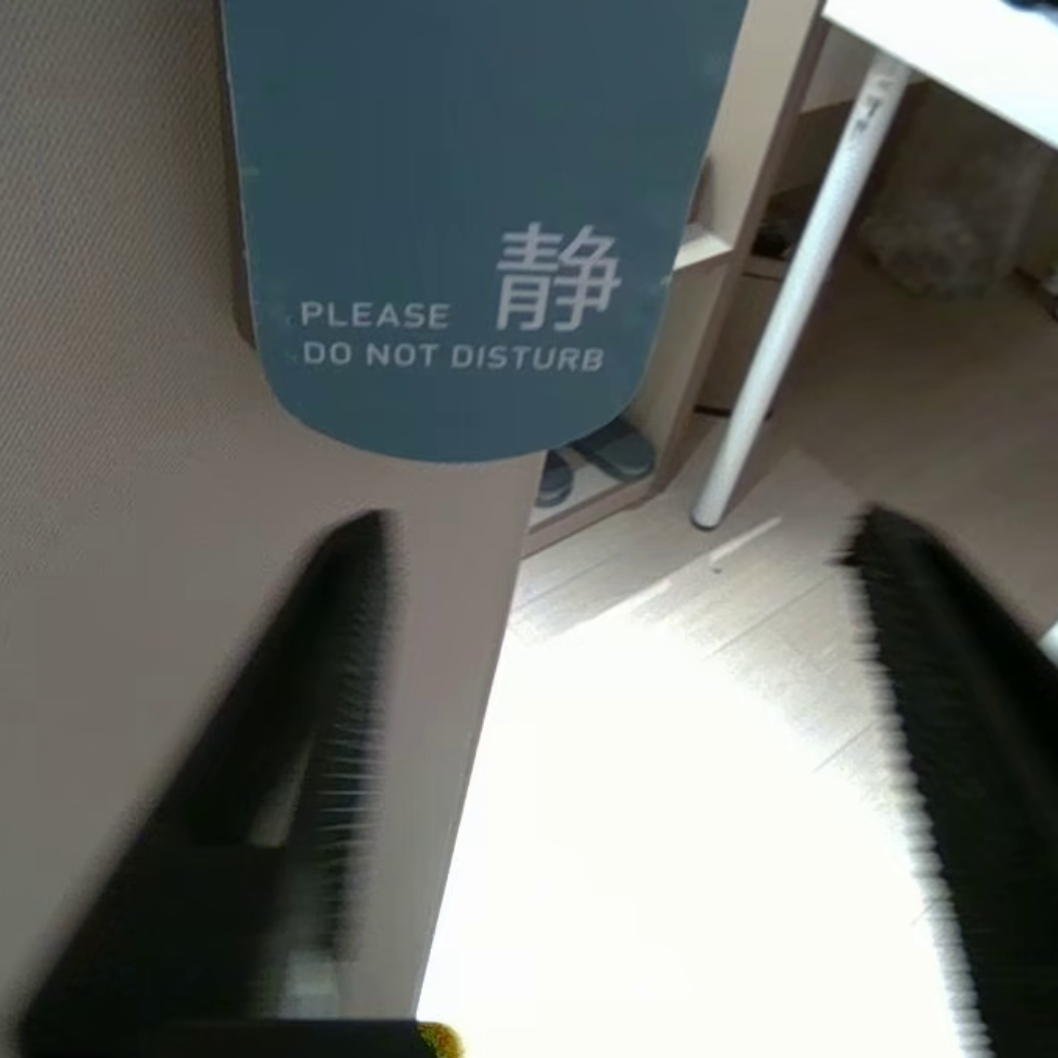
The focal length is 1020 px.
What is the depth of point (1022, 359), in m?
1.897
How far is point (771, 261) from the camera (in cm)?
146.8
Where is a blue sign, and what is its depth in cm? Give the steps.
Pixel: (468, 134)
Edges: (245, 230), (681, 230)
Size in pixels = 681 - 245 = 436 px
Actual size ≈ 8.8 cm
Distance = focal length * actual size / size in pixels = 1020 * 8.8 / 436 = 20.6 cm
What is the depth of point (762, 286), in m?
1.480
